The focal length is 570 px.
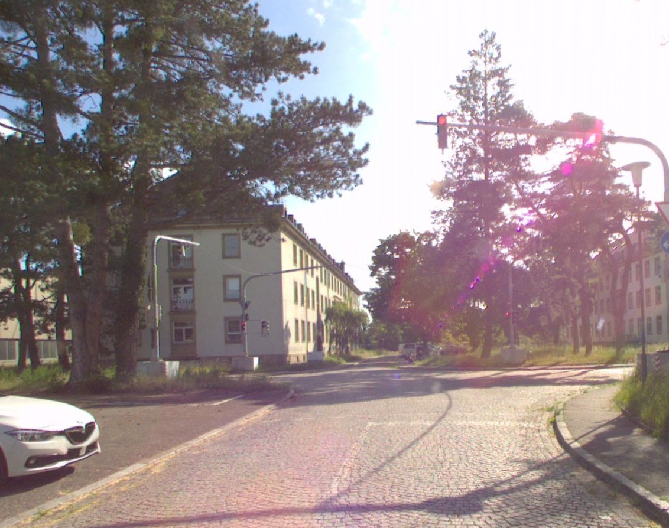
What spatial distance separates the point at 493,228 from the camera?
43.6 meters

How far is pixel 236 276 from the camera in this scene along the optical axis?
4964 centimetres

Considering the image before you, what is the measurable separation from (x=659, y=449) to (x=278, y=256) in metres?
43.7

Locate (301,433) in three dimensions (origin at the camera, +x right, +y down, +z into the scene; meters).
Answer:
(-0.57, 3.07, 10.37)

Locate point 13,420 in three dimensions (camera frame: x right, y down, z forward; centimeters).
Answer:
(-371, 185, 723)

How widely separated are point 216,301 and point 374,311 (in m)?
15.3

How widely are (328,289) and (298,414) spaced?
60.1 m

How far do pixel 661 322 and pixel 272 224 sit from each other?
58.4 metres

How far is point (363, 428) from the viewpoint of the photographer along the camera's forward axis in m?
10.4

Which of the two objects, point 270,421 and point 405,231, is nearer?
point 270,421

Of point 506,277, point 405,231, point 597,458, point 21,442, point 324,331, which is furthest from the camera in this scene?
point 324,331

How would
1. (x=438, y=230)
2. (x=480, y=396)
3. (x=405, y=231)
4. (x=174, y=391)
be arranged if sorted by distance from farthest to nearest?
(x=405, y=231) → (x=438, y=230) → (x=174, y=391) → (x=480, y=396)

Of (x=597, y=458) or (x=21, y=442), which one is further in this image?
(x=21, y=442)

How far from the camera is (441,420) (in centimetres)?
1107

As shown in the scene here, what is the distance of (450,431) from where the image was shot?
956 cm

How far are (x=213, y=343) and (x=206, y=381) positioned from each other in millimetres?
26866

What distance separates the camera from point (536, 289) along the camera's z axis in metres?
37.5

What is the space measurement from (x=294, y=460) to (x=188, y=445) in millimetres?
3108

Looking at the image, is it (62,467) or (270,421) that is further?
(270,421)

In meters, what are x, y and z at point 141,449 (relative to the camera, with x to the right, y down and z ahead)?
(-3.05, 2.98, 9.52)

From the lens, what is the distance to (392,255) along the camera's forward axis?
56929mm

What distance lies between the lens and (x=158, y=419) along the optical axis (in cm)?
1327

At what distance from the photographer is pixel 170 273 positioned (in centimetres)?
5044
